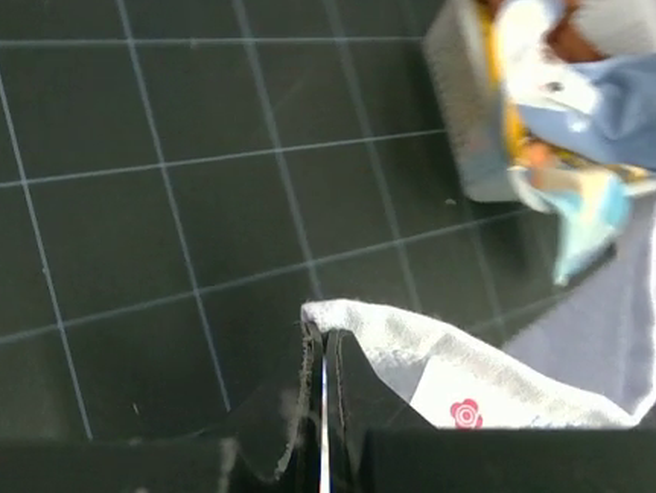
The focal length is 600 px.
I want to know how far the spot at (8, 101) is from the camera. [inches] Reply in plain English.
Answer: 17.6 in.
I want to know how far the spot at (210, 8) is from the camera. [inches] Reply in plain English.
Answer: 21.6 in.
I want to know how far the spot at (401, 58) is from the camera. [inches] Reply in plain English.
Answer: 25.7 in.
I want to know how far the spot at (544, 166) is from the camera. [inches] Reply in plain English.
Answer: 25.2 in.
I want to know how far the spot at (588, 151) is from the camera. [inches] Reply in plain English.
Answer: 27.4 in.
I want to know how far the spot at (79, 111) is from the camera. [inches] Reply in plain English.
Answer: 18.5 in.
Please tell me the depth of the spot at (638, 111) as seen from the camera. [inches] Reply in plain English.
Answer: Somewhere near 28.1 in.
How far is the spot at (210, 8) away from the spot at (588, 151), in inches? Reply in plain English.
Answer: My estimate is 17.7 in.
